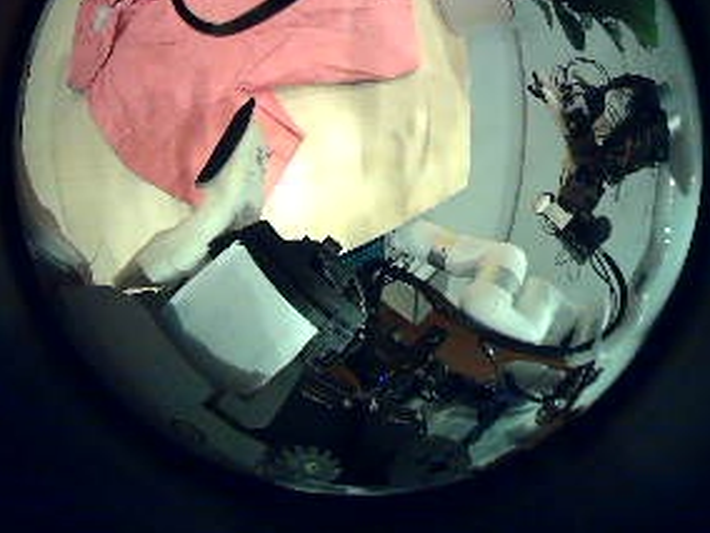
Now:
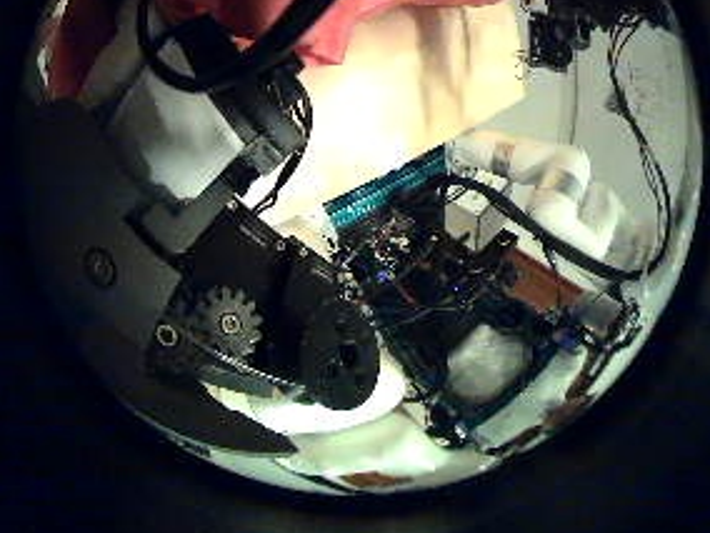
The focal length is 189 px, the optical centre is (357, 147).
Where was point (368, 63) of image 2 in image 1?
[315, 157]
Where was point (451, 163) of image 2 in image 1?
[389, 250]
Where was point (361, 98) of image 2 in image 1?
[301, 192]
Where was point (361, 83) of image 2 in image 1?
[304, 177]
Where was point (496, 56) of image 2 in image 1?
[445, 148]
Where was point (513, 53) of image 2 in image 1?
[463, 143]
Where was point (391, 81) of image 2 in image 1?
[335, 176]
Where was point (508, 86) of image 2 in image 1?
[454, 175]
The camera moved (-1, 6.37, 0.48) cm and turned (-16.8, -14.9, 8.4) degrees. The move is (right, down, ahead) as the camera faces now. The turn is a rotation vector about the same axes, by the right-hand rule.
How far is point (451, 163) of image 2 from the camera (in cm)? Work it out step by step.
Same point in image 1: (389, 250)
Lens distortion: too large to triangulate
Depth ≈ 46.5 cm
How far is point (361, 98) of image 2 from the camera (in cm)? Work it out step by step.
Same point in image 1: (301, 192)
Lens distortion: small
With the camera's turn undone = (301, 192) rotated by (16.8, 14.9, -8.4) degrees = (355, 139)
Shift in y = 139 - 98 = 41 px
Pixels from centre = 139 - 147 = -8 px
Depth = (focal length · move down - pixels from centre · move ahead) / shift = (189 · 6.37 - (-8) · 0.48) / 41 = (1203.93 - (-3.84)) / 41 = 1207.77 / 41 = 29.5 cm
